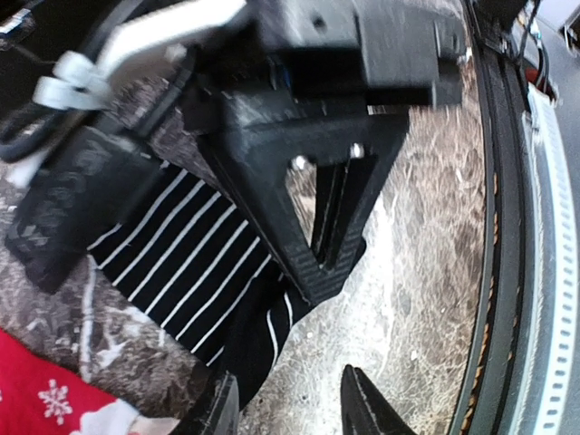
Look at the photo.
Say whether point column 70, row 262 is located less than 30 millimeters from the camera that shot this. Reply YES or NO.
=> NO
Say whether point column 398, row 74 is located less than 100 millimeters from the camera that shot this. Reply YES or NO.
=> YES
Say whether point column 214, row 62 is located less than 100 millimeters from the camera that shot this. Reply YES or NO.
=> YES
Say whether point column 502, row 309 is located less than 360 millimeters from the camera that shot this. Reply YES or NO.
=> YES
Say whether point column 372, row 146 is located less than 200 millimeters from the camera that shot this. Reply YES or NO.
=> YES
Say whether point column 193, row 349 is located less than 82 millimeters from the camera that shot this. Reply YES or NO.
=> NO
